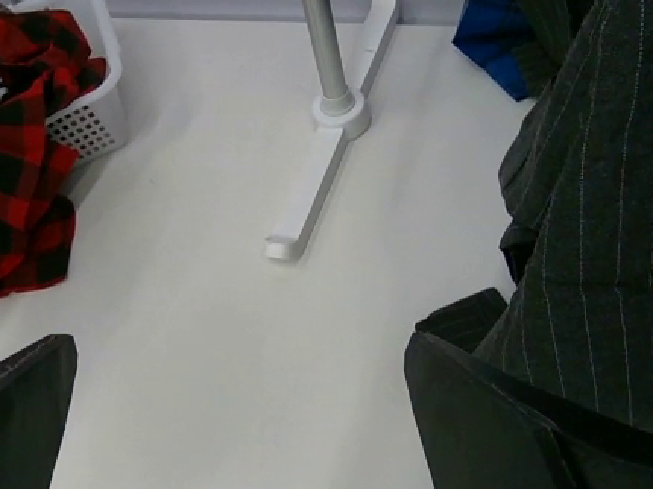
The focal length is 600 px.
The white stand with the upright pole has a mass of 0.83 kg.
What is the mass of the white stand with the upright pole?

The white stand has a mass of 0.83 kg.

How far forward, along the gripper's axis, is the grey shirt near (618,234) from the tips of the jaws? (in centimeters) Reply in plain English.

About 5.2 cm, forward only.

How far must I translate sideways so my jaws align with the grey shirt near (618,234)? (in centimeters) Reply in plain English.

Roughly 12.5 cm to the right.

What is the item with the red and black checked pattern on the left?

A piece of plaid fabric

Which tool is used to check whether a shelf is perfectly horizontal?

A spirit level is used to check that a shelf is horizontal.

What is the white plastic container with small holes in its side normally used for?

Holding or carrying things

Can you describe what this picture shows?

A white surface holds the base of a white stand, with a white basket and red and black plaid fabric on the left, dark pinstriped cloth on the right, and two dark gripper fingers at the bottom.

